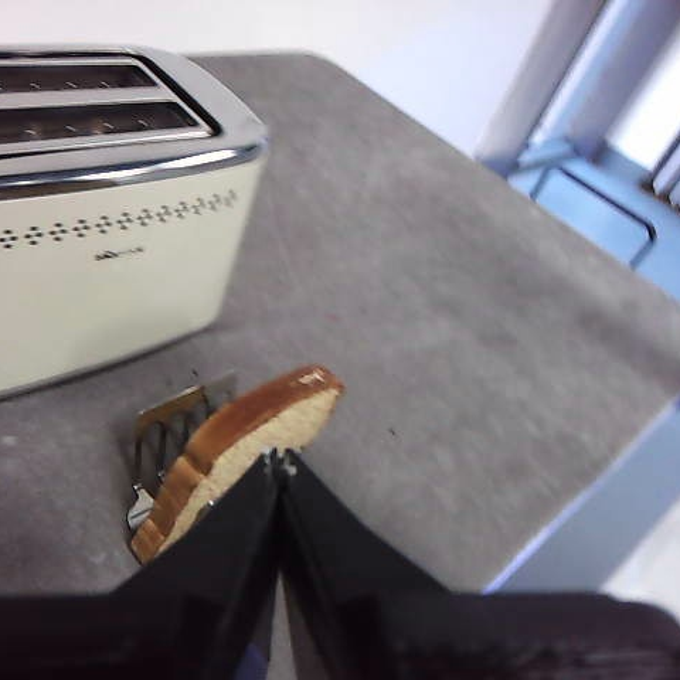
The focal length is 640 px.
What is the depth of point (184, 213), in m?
0.406
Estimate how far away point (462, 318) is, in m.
0.662
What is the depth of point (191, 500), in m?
0.328
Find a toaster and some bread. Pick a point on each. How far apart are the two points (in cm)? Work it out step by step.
Toaster: at (46, 201), depth: about 33.5 cm
Bread: at (285, 411), depth: about 32.0 cm
Difference across the image: about 16.4 cm
Depth difference = 33.5 - 32.0 = 1.5 cm
Distance = sqrt(difference across the image^2 + depth difference^2) = sqrt(16.4^2 + 1.5^2) = 16.5 cm
